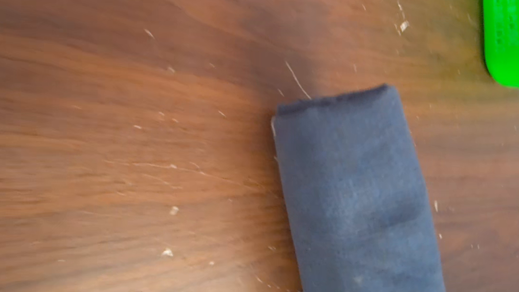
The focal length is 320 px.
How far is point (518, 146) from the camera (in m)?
0.38
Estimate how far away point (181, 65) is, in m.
0.19
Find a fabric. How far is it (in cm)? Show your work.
Pixel: (354, 186)
Edges: (297, 256), (434, 230)
Apparent size = √((434 − 297)² + (256 − 230)²) = 139 px
True size ≈ 7.6 cm
Depth = focal length × true size / apparent size = 320 × 7.6 / 139 = 17.5 cm
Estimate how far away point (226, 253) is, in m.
0.21
